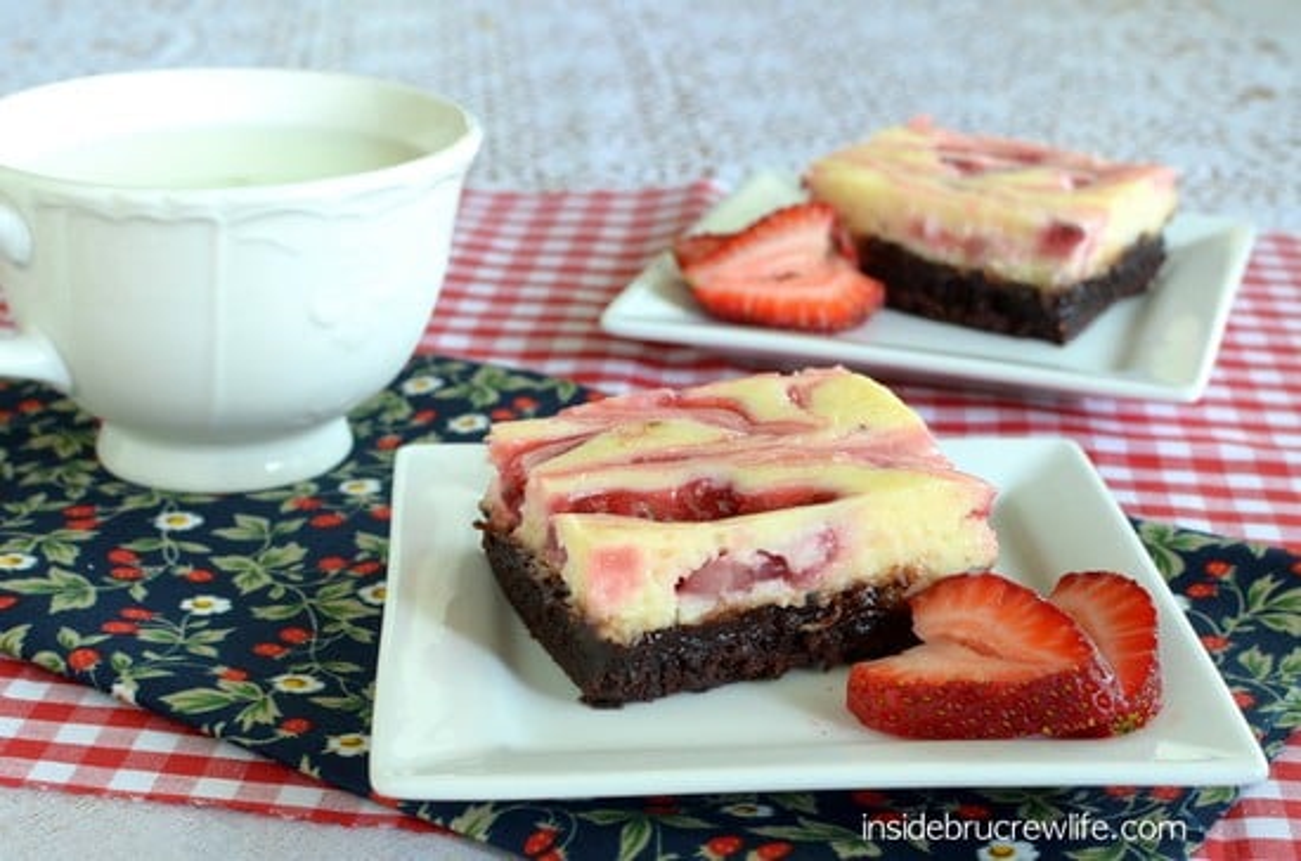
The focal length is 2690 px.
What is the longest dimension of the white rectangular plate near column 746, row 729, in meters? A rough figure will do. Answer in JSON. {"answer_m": 0.14}
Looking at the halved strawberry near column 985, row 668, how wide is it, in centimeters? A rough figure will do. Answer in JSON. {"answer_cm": 3}
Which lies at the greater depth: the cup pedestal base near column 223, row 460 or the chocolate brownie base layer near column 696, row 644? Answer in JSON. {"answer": "cup pedestal base"}
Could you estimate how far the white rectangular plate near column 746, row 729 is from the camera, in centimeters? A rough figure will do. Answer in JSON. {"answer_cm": 46}
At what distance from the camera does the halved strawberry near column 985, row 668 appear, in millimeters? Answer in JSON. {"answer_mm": 451}
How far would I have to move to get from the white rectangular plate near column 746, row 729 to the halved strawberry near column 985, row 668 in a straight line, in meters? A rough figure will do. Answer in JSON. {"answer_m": 0.04}
